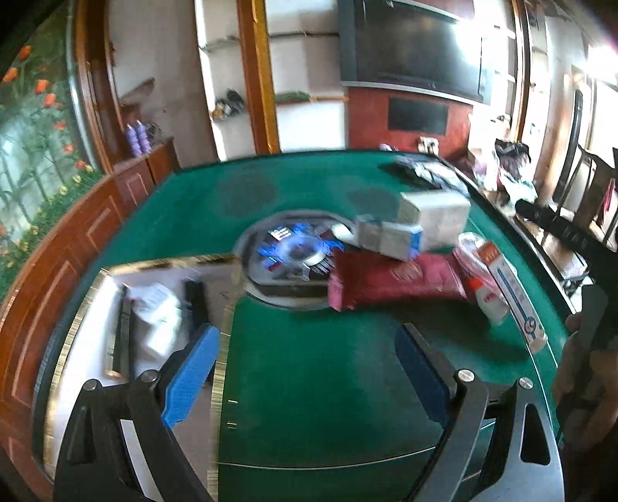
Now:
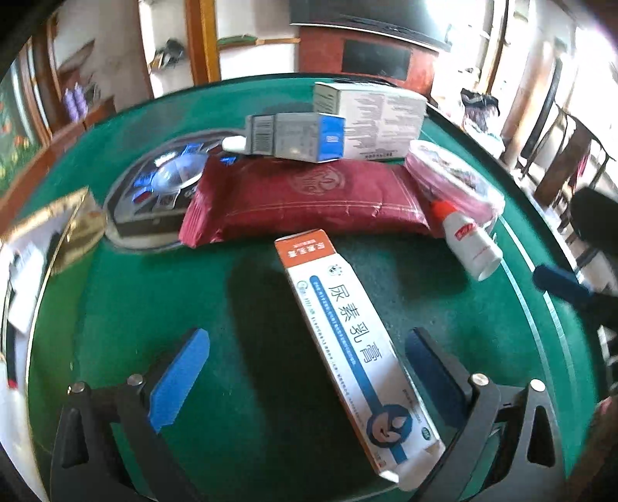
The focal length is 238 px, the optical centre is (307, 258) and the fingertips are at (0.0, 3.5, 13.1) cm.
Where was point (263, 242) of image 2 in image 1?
[375, 308]
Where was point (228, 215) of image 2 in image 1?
[356, 292]
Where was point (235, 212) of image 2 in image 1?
[360, 290]
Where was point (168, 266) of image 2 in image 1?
[313, 320]
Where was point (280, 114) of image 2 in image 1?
[383, 223]
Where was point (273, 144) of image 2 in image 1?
[378, 243]
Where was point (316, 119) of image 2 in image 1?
[407, 234]
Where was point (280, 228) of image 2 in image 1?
[388, 301]
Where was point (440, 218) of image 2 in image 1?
[475, 290]
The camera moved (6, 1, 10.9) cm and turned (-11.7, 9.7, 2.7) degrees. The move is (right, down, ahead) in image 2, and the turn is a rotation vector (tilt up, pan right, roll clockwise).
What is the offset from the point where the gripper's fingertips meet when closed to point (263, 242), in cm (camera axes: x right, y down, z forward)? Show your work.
Match in image 1: (375, 308)
Lens distortion: too large to triangulate
Depth by eye ≈ 15.0 cm
Right of the camera = (x - centre x) * depth / focal length = (263 - 307) * 15.0 / 238 = -2.8 cm
Down from the camera = (y - centre y) * depth / focal length = (242 - 258) * 15.0 / 238 = -1.0 cm
From the fingertips = (right, down, depth) - fingertips = (-2.8, -1.0, 15.0) - (0.0, 3.5, 13.1) = (-2.8, -4.5, 1.9) cm
Would closing now pinch that exact spot? no
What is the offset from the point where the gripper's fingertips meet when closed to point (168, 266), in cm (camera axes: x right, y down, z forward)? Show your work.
Match in image 1: (313, 320)
Lens distortion: too large to triangulate
Depth by eye ≈ 13.7 cm
Right of the camera ≈ -9.2 cm
Down from the camera ≈ 0.5 cm
From the fingertips = (right, down, depth) - fingertips = (-9.2, 0.5, 13.7) - (0.0, 3.5, 13.1) = (-9.2, -3.0, 0.6) cm
Would closing now pinch that exact spot? no
